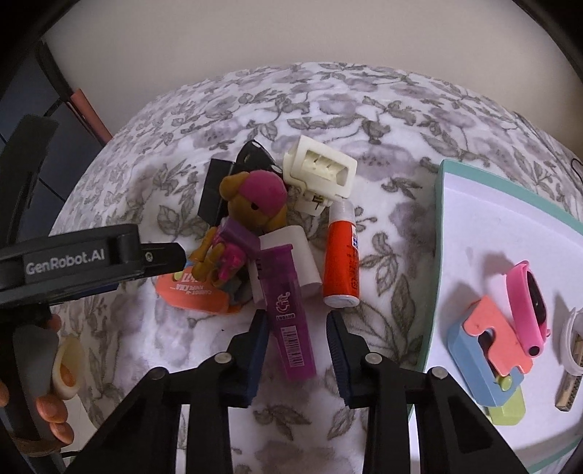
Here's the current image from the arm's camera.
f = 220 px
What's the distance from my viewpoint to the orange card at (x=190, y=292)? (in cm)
14.0
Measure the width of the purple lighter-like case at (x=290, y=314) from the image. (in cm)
1.9
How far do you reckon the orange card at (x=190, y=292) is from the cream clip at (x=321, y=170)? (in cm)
12.7
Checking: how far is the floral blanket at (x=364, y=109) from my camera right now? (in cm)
21.3
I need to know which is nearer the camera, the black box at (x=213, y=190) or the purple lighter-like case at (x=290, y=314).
purple lighter-like case
